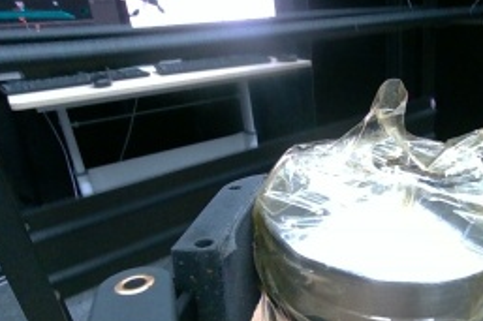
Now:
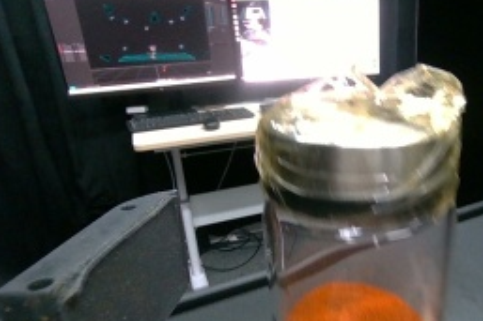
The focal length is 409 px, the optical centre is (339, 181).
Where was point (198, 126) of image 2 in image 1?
[86, 86]
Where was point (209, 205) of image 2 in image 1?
[111, 172]
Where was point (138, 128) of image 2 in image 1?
[13, 90]
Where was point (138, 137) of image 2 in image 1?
[14, 98]
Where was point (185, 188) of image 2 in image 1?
[80, 158]
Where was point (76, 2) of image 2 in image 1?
out of view
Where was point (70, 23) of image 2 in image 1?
out of view
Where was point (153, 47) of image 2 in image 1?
[20, 3]
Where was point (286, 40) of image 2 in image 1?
out of view
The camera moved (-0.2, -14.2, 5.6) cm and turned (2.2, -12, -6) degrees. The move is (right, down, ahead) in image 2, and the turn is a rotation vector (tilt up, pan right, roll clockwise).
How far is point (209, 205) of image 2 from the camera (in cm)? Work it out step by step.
In image 1: (111, 172)
Lens distortion: small
Without the rotation = (111, 172) rotated by (-2.2, 12, 6) degrees = (214, 170)
Parallax in y = 170 - 205 = -35 px
Pixels from centre = 170 - 181 = -11 px
Depth = (focal length * move down - pixels from centre * move ahead) / parallax = (409 * (-14.2) - (-11) * 5.6) / (-35) = (-5807.8 - (-61.6)) / (-35) = -5746.2 / (-35) = 164.2 cm
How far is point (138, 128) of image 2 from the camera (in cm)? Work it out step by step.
In image 1: (13, 90)
Lens distortion: small
Without the rotation = (13, 90) rotated by (-2.2, 12, 6) degrees = (145, 92)
Parallax in y = 92 - 128 = -36 px
Pixels from centre = 92 - 181 = -89 px
Depth = (focal length * move down - pixels from centre * move ahead) / parallax = (409 * (-14.2) - (-89) * 5.6) / (-36) = (-5807.8 - (-498.4)) / (-36) = -5309.4 / (-36) = 147.5 cm
